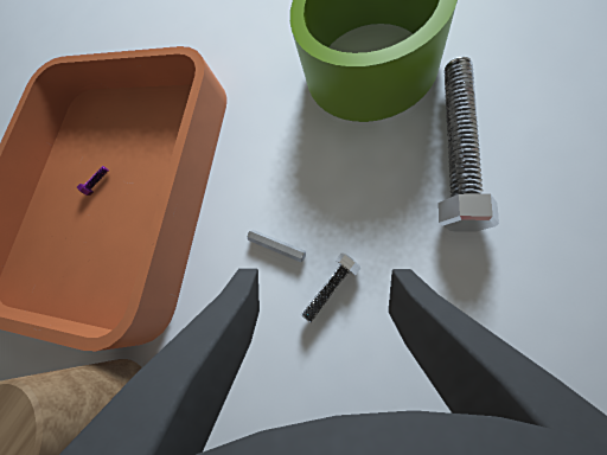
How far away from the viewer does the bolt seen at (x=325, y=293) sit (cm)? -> 16.4 centimetres
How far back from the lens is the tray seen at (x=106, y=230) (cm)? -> 22.0 centimetres
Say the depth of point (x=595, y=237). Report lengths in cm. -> 15.0 centimetres
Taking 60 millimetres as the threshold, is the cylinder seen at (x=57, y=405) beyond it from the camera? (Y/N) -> Y
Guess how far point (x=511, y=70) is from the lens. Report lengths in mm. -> 185 millimetres
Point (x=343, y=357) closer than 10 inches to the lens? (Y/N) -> Y
